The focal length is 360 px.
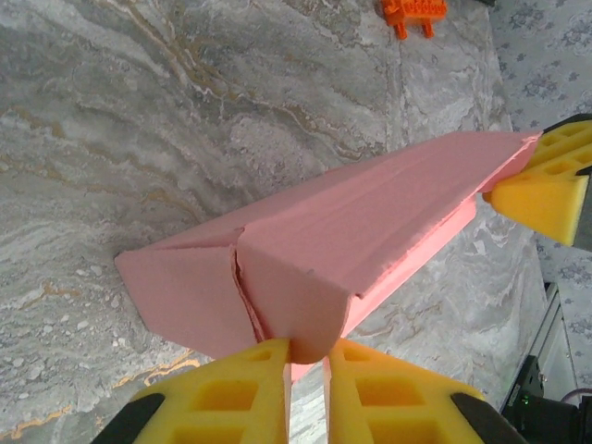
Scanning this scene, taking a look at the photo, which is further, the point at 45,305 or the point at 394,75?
the point at 394,75

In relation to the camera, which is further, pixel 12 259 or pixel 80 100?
pixel 80 100

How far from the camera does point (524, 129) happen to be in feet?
2.048

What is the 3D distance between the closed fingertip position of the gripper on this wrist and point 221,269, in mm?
36

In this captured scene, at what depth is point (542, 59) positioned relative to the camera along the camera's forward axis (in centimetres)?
57.5

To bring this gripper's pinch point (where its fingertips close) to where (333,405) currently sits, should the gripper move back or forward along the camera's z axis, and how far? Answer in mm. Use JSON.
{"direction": "back", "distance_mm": 32}

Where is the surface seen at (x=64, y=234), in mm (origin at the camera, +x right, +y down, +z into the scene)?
(-102, 5, 155)

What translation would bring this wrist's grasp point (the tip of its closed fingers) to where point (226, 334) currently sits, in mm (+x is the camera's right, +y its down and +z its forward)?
(-26, 3, 30)

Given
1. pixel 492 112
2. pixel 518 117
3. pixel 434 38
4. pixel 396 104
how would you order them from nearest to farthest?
pixel 396 104 → pixel 434 38 → pixel 492 112 → pixel 518 117

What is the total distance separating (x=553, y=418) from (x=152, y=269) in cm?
53.2

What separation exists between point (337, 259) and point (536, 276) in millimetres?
658

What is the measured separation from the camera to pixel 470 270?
17.01 inches

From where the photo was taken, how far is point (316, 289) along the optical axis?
82mm

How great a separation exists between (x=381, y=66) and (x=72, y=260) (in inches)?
11.81

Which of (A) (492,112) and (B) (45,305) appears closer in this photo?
(B) (45,305)

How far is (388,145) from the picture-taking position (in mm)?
333

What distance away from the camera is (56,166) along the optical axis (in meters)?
0.156

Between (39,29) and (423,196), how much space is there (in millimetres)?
174

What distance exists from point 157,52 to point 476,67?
1.532 feet

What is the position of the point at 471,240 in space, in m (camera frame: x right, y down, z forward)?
(0.208, 0.022, 0.441)

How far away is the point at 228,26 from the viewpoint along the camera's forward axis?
22.3cm

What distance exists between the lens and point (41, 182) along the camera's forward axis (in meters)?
0.151

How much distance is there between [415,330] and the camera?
339 mm

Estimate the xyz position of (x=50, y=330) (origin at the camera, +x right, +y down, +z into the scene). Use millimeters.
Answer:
(-104, 45, 149)

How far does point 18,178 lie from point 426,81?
0.382 metres

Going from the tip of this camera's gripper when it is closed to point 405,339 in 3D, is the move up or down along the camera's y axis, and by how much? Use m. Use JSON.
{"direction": "down", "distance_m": 0.070}

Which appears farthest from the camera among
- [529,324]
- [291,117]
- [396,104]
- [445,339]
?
[529,324]
